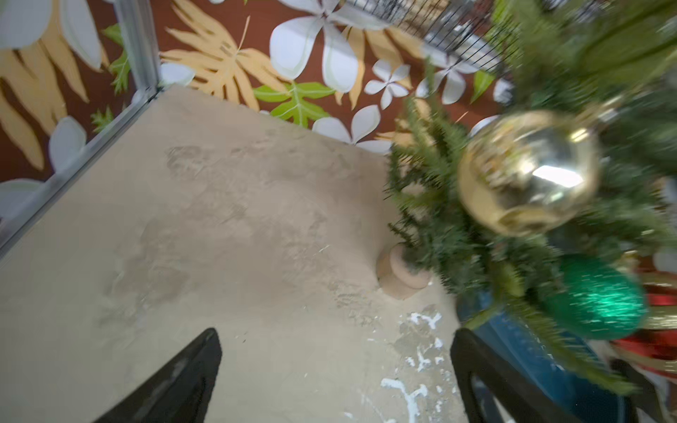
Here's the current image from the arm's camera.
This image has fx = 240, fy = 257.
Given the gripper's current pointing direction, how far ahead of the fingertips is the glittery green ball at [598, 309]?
I'd say 5.0 cm.
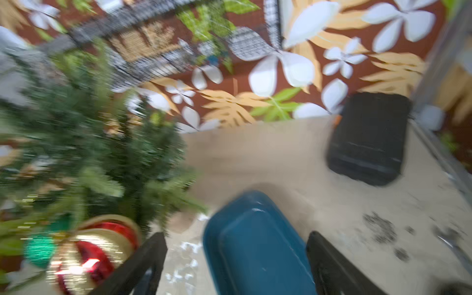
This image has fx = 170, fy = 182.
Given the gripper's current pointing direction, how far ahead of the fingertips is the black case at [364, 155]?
I'd say 24.6 cm.
